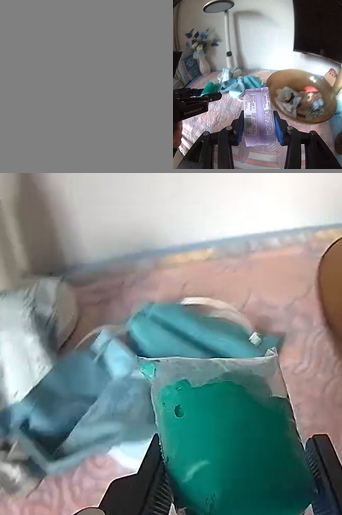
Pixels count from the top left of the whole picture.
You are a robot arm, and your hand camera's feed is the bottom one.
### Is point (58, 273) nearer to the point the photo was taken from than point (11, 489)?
no

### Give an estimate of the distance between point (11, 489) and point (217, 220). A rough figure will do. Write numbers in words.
thirty-seven centimetres

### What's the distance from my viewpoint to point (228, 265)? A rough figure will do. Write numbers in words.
forty-one centimetres

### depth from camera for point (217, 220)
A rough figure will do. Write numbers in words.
forty-six centimetres

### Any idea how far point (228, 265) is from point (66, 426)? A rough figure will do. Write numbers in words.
twenty-five centimetres

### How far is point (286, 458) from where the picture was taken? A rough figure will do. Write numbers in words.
ten centimetres

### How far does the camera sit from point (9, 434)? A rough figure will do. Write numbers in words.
twenty-six centimetres

